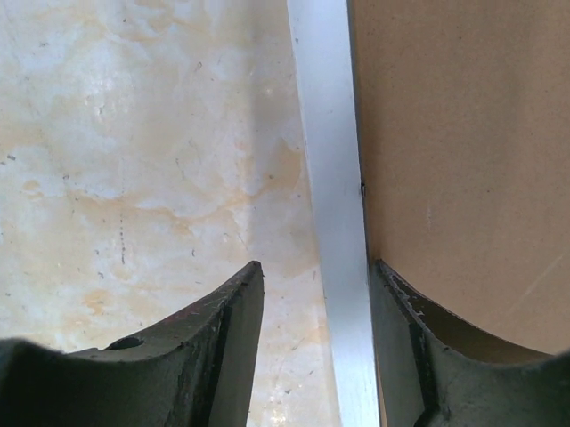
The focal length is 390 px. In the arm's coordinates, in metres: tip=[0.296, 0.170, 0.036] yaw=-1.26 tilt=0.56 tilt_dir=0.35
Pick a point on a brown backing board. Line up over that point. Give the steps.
Brown backing board: at (533, 98)
Going straight down, the gripper lands at: (318, 248)
Gap right in the picture ≈ 0.082 m
Gap up in the picture ≈ 0.065 m
Picture right, in the arm's axes = (cos(yaw), sin(yaw)) = (cos(-1.26), sin(-1.26)) = (0.306, -0.952)
Picture up, in the arm's axes = (-sin(yaw), cos(yaw)) = (0.952, 0.306)
Move = gap right × picture right + gap up × picture up = 0.082 × (0.306, -0.952) + 0.065 × (0.952, 0.306) = (0.087, -0.058) m
Target = tip + move = (0.296, 0.170) + (0.087, -0.058) = (0.383, 0.112) m
Length of the move = √(0.087² + (-0.058)²) = 0.105 m
Already lined up (within 0.02 m)? 0.105 ≥ 0.02, so no
